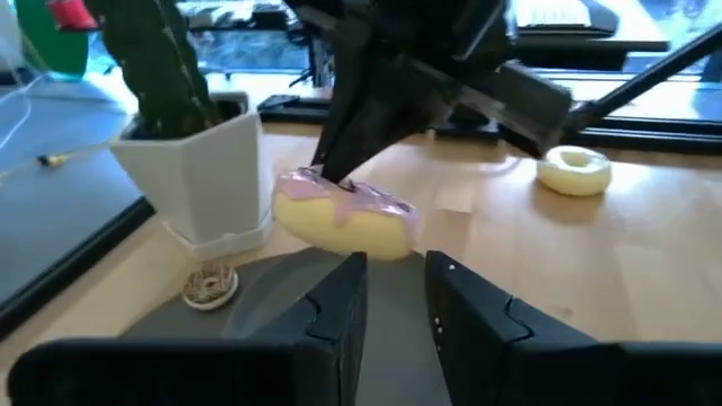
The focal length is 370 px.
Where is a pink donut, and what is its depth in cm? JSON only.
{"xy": [343, 217], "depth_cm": 17.0}
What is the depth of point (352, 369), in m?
0.075
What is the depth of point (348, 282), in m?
0.082
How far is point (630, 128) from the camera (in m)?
0.543
